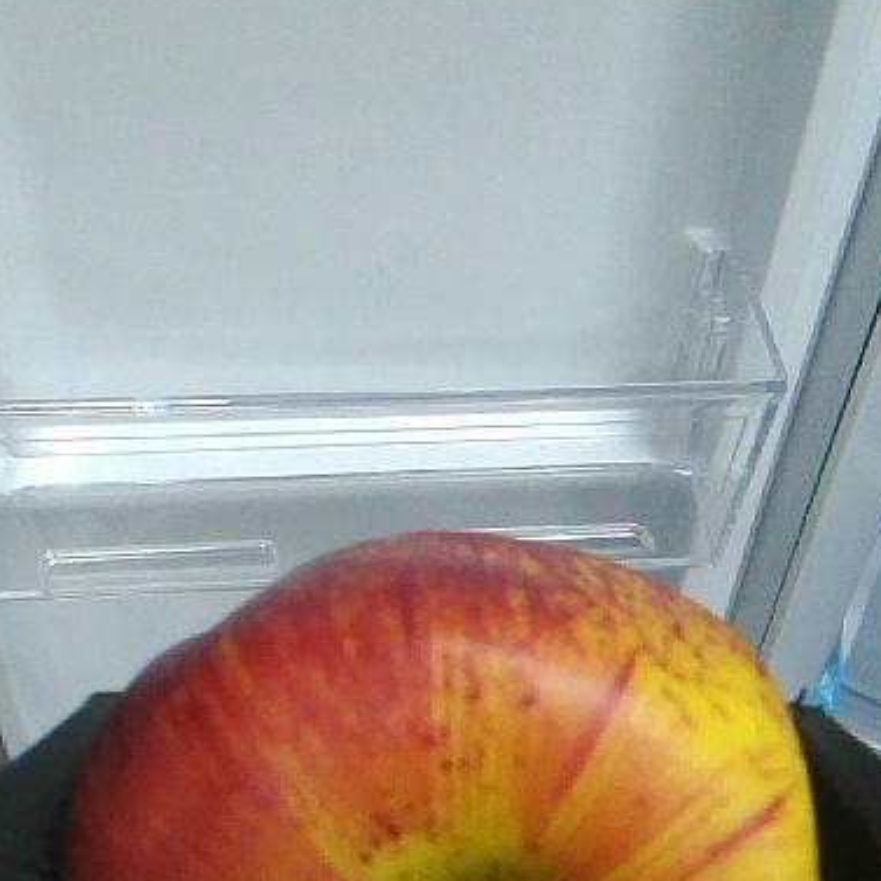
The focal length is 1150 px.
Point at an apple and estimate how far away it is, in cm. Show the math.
Pixel: (449, 788)
Edge pixels: (73, 812), (812, 812)
Size in the image = 812 - 73 = 739 px
Real size ≈ 5.9 cm
Depth = focal length * real size / size in the image = 1150 * 5.9 / 739 = 9.2 cm
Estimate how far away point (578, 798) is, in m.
0.085
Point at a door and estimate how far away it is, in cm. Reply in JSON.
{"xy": [304, 183], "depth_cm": 39.2}
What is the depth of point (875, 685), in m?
1.219
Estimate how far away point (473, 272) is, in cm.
42.3
